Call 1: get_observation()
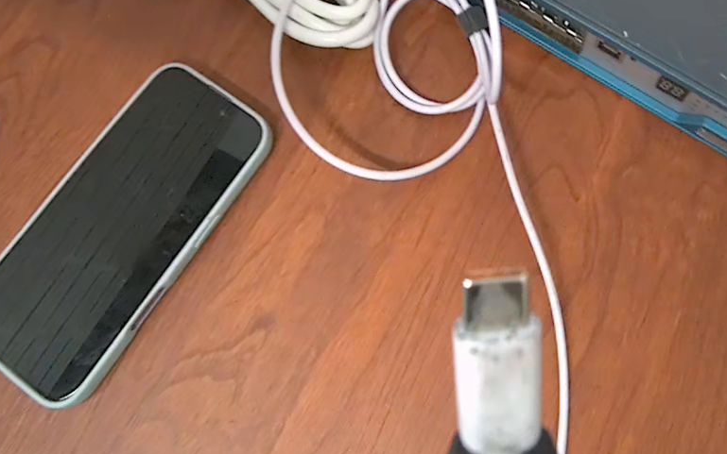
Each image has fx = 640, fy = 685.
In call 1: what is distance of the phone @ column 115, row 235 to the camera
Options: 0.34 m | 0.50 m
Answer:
0.34 m
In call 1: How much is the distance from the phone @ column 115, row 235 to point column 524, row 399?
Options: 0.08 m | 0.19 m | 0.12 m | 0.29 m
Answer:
0.29 m
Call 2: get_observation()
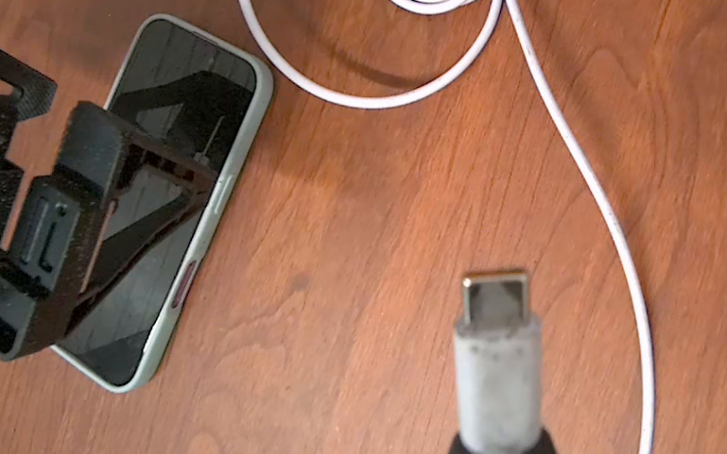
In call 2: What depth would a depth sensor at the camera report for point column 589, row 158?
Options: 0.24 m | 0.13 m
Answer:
0.24 m
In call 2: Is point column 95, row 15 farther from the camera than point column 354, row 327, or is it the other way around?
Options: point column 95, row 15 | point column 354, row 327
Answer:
point column 95, row 15
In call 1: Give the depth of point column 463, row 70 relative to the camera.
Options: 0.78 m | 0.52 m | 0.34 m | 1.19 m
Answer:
0.34 m
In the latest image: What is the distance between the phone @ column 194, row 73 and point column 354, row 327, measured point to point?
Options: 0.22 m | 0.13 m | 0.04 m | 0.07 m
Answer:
0.13 m
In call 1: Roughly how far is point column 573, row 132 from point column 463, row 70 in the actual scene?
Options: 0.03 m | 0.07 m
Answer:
0.07 m
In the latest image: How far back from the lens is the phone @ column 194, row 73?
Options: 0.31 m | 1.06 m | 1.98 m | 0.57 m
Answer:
0.31 m
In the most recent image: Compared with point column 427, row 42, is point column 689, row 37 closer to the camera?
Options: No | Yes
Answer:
Yes
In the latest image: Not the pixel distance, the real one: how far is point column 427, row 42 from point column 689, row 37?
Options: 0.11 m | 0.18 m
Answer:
0.11 m
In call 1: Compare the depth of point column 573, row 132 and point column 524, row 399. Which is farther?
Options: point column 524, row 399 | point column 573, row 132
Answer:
point column 573, row 132
